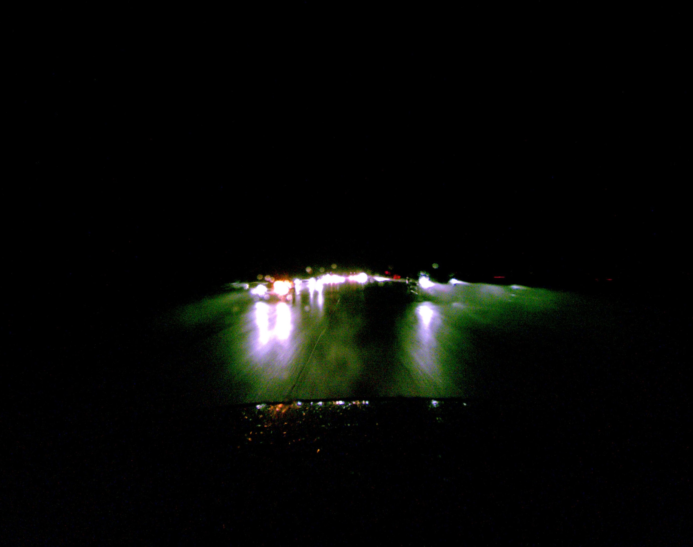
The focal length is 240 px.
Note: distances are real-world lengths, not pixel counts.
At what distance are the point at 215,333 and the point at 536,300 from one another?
12.2 meters

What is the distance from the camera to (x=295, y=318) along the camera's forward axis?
9878mm

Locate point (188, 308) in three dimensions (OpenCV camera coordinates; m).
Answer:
(-9.16, 1.85, 13.98)

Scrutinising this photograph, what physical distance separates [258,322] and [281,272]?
64527mm

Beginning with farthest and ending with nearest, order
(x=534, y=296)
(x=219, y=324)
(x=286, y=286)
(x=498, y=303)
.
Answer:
(x=286, y=286)
(x=498, y=303)
(x=534, y=296)
(x=219, y=324)

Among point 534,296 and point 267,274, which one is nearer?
point 534,296

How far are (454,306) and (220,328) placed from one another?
10067 mm

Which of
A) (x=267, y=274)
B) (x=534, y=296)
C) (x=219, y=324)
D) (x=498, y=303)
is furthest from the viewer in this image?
(x=267, y=274)

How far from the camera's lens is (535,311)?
31.7 ft

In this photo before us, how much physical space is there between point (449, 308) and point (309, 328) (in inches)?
263

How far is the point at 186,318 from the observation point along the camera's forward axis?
1058cm

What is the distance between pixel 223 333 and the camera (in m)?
7.59

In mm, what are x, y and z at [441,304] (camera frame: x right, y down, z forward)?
(4832, 1430, 12508)

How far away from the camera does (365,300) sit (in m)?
15.8

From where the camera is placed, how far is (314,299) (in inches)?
691

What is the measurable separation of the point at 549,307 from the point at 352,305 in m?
8.33

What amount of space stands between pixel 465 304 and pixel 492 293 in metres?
2.59

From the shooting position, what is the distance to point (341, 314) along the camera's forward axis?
10415mm

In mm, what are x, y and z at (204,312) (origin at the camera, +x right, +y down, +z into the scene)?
(-7134, 1820, 12146)

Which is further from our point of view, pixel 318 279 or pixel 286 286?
pixel 318 279

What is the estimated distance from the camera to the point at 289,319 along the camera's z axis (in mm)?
9579

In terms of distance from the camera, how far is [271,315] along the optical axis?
10.7 meters

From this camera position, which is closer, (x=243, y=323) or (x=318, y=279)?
(x=243, y=323)
